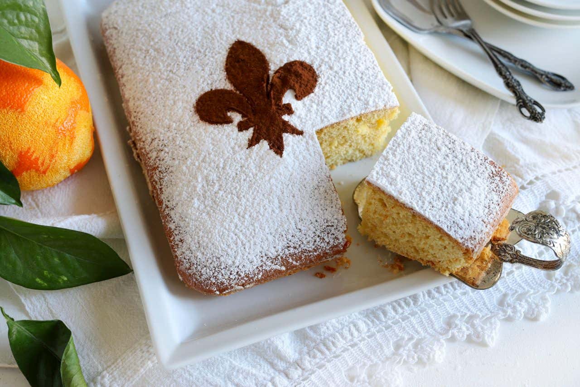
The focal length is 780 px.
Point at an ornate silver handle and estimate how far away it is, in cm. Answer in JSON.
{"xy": [511, 82], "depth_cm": 65.3}
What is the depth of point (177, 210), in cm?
56.8
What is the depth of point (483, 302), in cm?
59.0
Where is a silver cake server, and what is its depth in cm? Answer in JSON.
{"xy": [507, 248], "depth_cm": 55.7}
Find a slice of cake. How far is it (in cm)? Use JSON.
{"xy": [434, 198], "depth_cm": 54.4}
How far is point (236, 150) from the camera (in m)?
0.58
